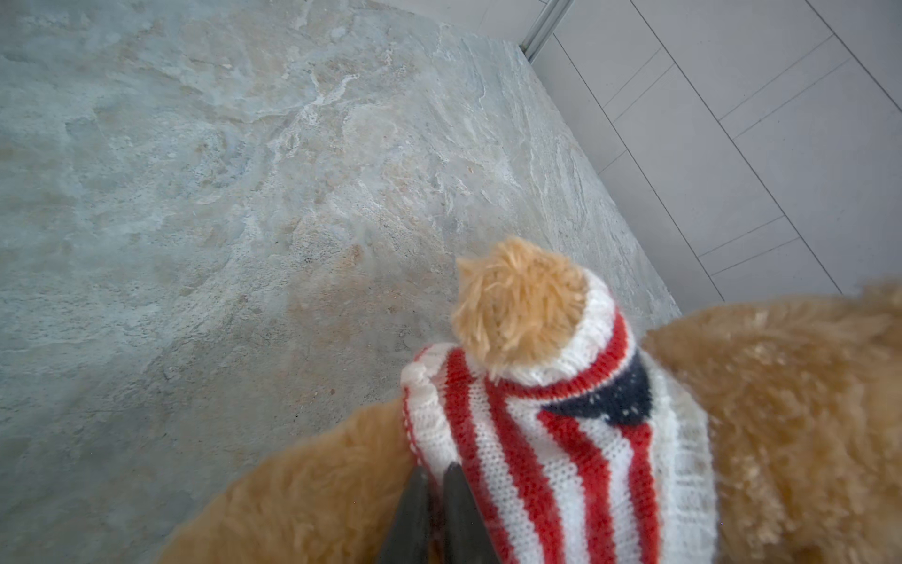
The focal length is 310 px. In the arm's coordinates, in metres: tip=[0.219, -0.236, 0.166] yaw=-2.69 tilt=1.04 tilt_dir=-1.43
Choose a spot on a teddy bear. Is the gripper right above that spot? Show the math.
Teddy bear: pixel (706, 443)
Where the gripper would land: (325, 485)
Gap right in the image ≈ 0.071 m
Gap up in the image ≈ 0.008 m
Image right, in the arm's axes = (cos(yaw), sin(yaw)) = (cos(-2.69), sin(-2.69)) = (-0.900, -0.436)
Image up, in the arm's axes = (-sin(yaw), cos(yaw)) = (0.436, -0.900)
Move = gap right × image right + gap up × image up = 0.071 × (-0.900, -0.436) + 0.008 × (0.436, -0.900) = (-0.060, -0.038) m
Target = tip + move = (0.219, -0.236) + (-0.060, -0.038) = (0.159, -0.274) m
Distance to move = √((-0.060)² + (-0.038)²) = 0.071 m
Lined up (within 0.02 m)? 0.071 ≥ 0.02, so no
